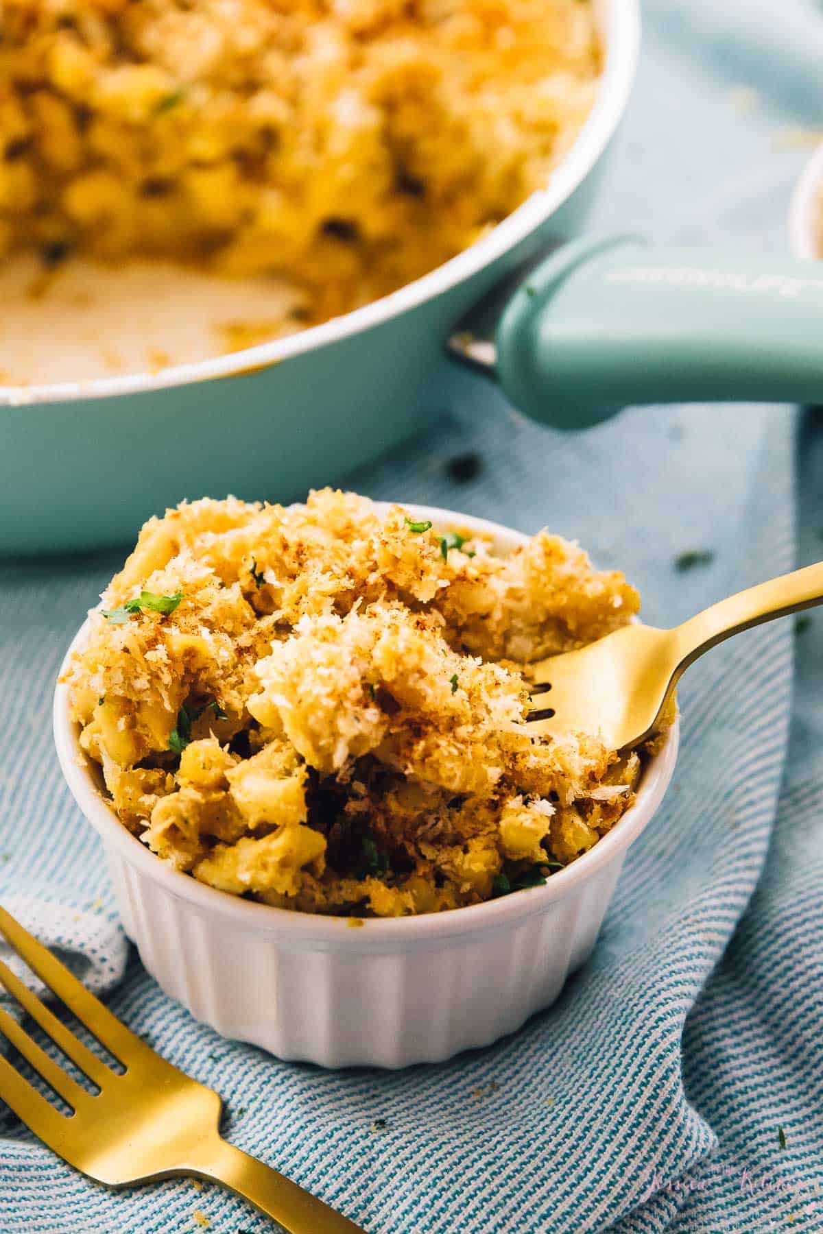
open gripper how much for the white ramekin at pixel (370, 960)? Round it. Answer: approximately 4 in
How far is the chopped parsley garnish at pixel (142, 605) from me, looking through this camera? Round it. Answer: approximately 13 in
